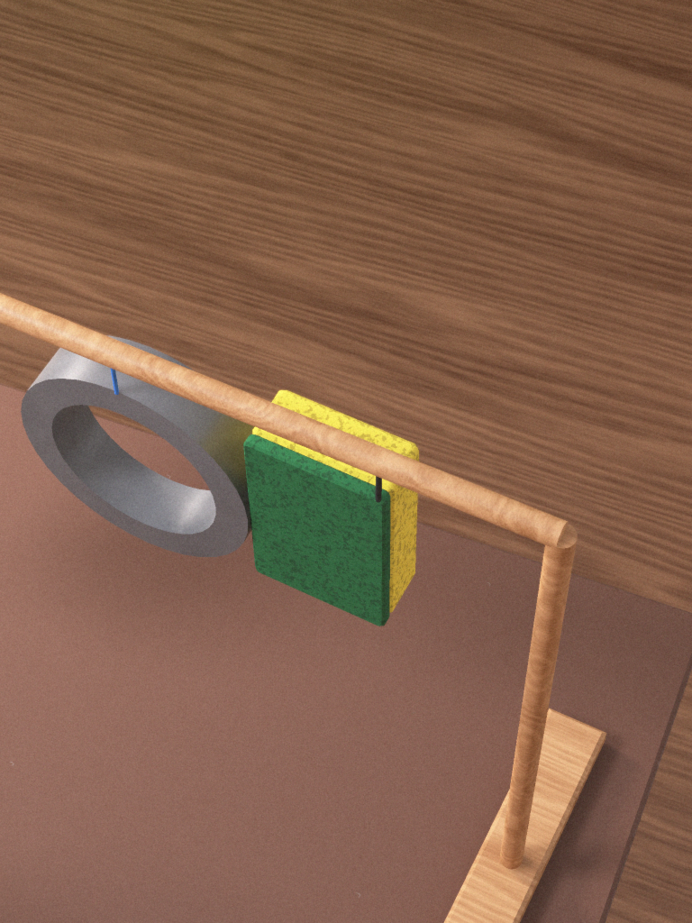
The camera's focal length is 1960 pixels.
Prompt: Find the depth of the spot at (x=202, y=380).
Response: 70.6 cm

Prompt: Which of the spot at (x=528, y=8) and the sponge at (x=331, y=517) is the camera farther from?
Response: the spot at (x=528, y=8)

Prompt: depth from camera for the spot at (x=314, y=30)
Response: 237.8 cm

Prompt: Depth estimate for the spot at (x=337, y=500), please.
Response: 72.5 cm

Prompt: Work out whether the spot at (x=465, y=906) or the spot at (x=578, y=377) is the more distant one.
Response: the spot at (x=578, y=377)

Prompt: Distance between the spot at (x=528, y=8) and the spot at (x=465, y=906) please
Response: 169.5 cm

Prompt: If I drew a straight line from the spot at (x=202, y=380) to the sponge at (x=331, y=517), how long would it be?
Response: 7.5 cm

Prompt: I want to know how far the spot at (x=578, y=377) is from the spot at (x=250, y=542).
Response: 111.0 cm

